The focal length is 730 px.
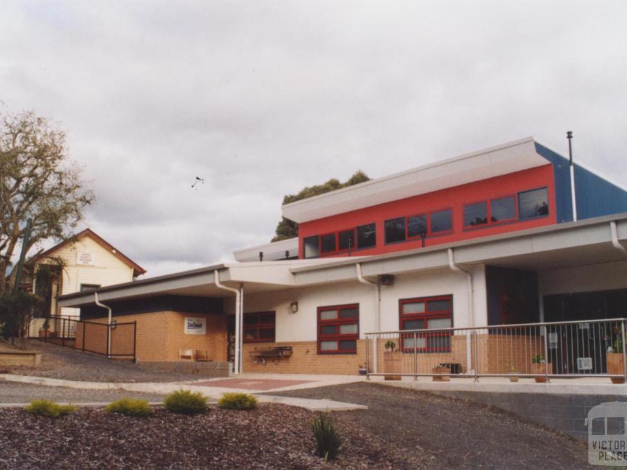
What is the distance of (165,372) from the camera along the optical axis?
2097 centimetres

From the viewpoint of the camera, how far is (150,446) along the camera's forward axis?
26.9 ft

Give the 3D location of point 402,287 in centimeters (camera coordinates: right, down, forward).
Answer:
(236, 139, 1955)

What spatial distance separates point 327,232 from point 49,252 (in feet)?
64.0

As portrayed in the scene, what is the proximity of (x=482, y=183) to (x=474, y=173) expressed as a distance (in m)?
0.38

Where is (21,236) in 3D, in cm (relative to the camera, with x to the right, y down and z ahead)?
(-1344, 6, 3350)

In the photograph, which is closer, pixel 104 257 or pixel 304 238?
pixel 304 238

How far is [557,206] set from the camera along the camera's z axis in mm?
19692

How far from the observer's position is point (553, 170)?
788 inches

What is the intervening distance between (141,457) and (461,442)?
5.29 metres

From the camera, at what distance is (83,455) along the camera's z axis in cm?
755

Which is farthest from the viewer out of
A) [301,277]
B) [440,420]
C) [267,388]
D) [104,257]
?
[104,257]

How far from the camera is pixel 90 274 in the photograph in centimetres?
4061

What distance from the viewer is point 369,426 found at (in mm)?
10948

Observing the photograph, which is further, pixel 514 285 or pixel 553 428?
pixel 514 285

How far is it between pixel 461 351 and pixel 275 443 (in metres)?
9.07

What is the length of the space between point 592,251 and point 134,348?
615 inches

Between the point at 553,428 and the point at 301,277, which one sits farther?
the point at 301,277

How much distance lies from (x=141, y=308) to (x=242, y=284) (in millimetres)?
5475

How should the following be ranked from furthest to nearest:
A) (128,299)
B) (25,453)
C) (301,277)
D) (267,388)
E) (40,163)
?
(40,163) → (128,299) → (301,277) → (267,388) → (25,453)

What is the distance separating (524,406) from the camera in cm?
1386

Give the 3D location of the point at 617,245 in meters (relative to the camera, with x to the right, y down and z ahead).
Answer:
(5.97, 0.20, 14.53)

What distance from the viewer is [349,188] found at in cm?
2492
